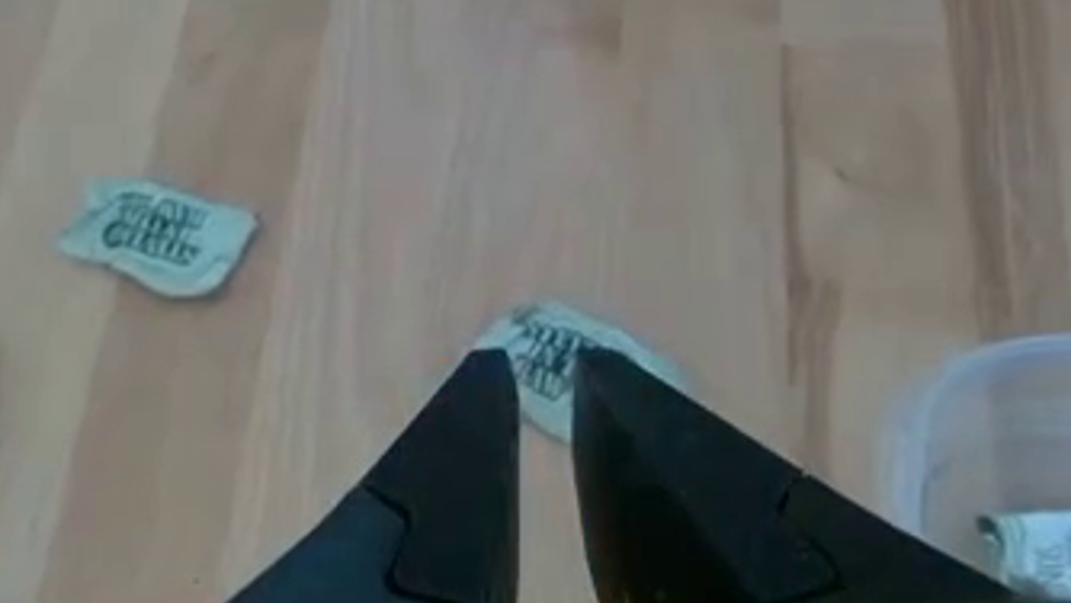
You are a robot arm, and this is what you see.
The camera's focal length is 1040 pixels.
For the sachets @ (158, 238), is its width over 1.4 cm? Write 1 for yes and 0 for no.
1
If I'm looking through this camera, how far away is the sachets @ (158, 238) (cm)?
30.7 cm.
